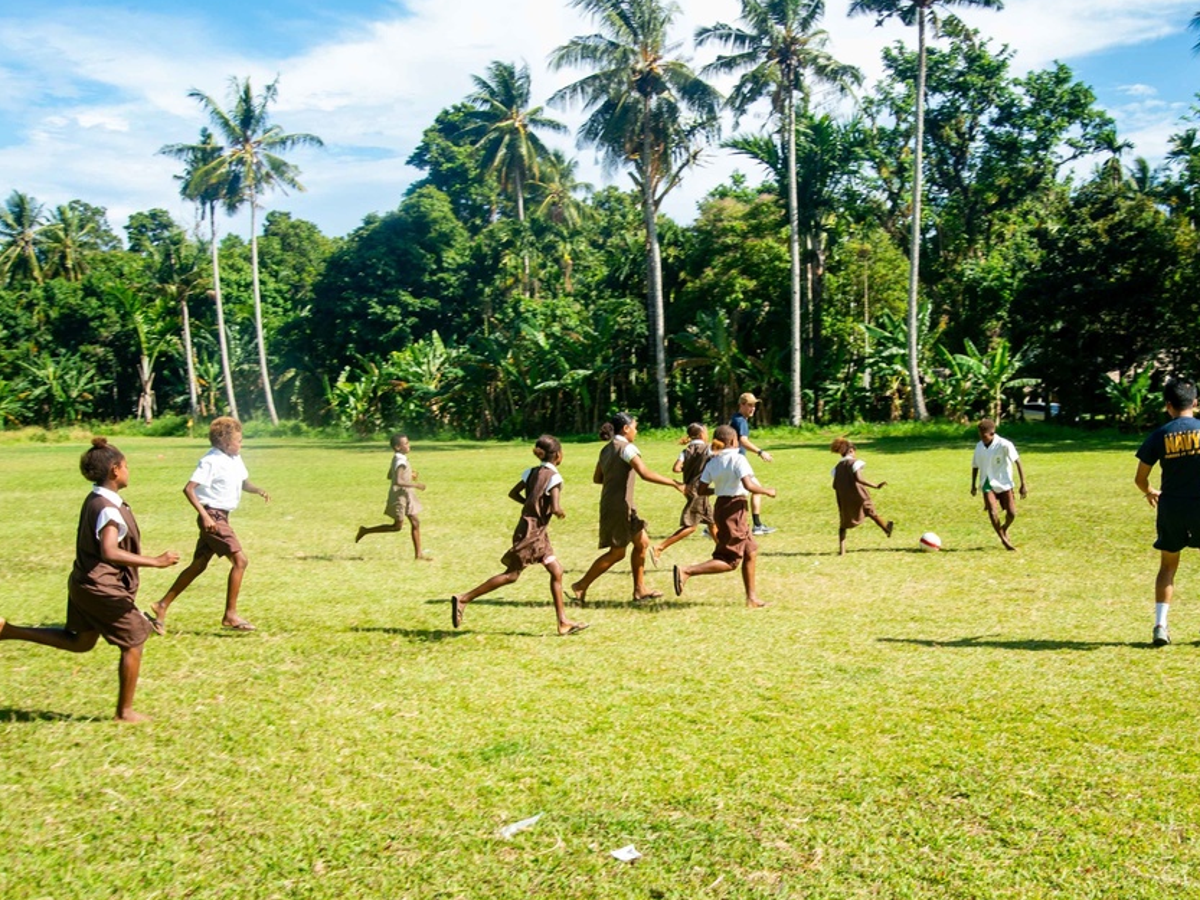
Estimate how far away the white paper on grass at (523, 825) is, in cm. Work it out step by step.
Edges: (498, 832), (543, 815)
Physical span ≈ 21.5 cm
Span in the image = √((543 − 498)² + (832 − 815)²) = 48 px
Focal length ≈ 1110 px
Depth = focal length × physical span / span in the image = 1110 × 21.5 / 48 = 497.2 cm
